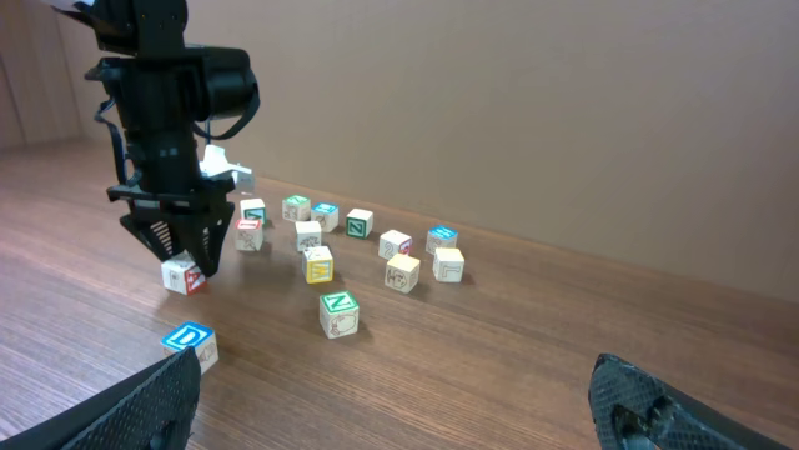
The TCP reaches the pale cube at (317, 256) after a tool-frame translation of 9 centimetres to the left, 15 centimetres down and 33 centimetres forward.
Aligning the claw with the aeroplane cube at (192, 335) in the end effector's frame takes 16 centimetres to the left and 14 centimetres down.
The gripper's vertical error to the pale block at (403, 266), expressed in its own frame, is 16 centimetres down.
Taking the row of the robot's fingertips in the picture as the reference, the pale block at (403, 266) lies above it.
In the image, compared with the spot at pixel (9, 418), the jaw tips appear higher.
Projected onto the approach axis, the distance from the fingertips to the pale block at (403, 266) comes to 32 centimetres.
